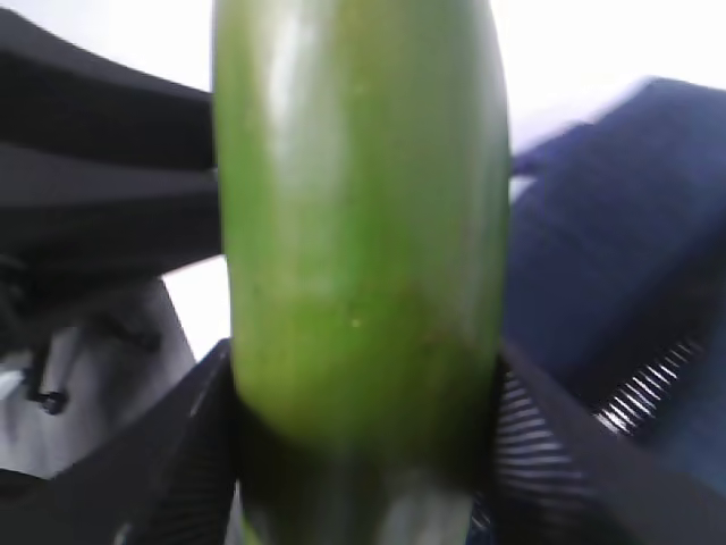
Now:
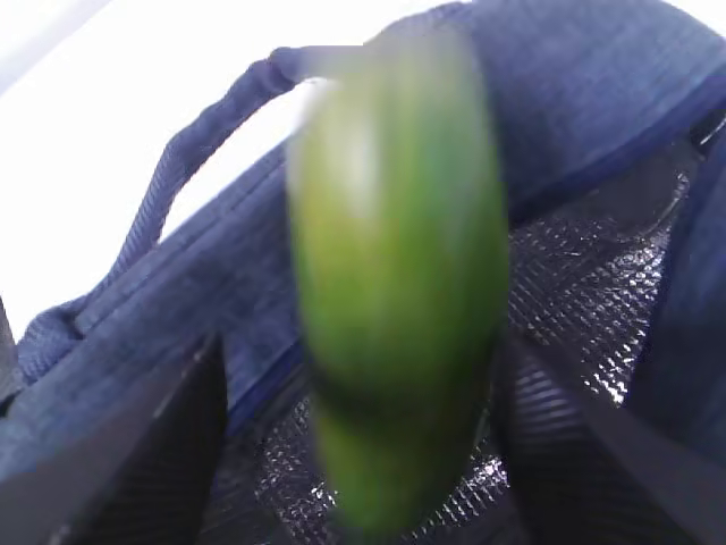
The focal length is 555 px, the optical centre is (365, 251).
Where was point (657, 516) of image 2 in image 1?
on the gripper
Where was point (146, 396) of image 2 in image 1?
on the gripper
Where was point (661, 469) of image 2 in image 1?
on the gripper
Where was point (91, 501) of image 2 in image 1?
on the gripper
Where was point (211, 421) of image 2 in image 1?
on the gripper
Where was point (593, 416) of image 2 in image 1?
on the gripper
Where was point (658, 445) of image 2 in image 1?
on the gripper
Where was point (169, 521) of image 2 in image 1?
on the gripper
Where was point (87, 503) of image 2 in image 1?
on the gripper
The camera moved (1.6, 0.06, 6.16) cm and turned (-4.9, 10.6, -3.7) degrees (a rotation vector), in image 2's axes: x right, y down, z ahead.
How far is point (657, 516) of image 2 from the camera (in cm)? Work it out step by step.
In image 1: it moves with the camera, so can't triangulate
Depth by eye ~ 6.2 cm
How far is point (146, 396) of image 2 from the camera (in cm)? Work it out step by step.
In image 1: it moves with the camera, so can't triangulate
Depth by eye ~ 8.9 cm
